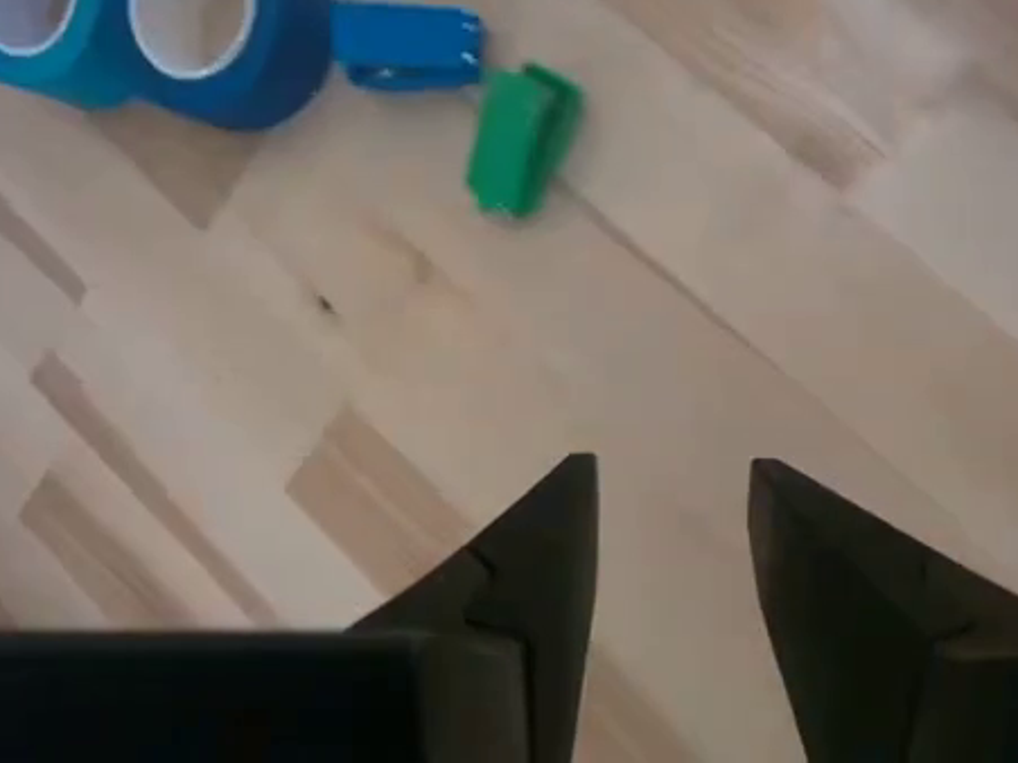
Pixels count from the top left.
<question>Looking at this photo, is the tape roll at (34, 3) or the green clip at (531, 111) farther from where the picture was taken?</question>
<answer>The tape roll.</answer>
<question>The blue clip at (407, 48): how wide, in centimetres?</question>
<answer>2.2 centimetres.</answer>
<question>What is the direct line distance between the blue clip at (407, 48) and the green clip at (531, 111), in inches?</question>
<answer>1.6 inches.</answer>
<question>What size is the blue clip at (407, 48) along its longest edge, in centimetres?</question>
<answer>3.8 centimetres.</answer>
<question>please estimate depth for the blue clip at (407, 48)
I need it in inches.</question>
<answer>7.6 inches.</answer>
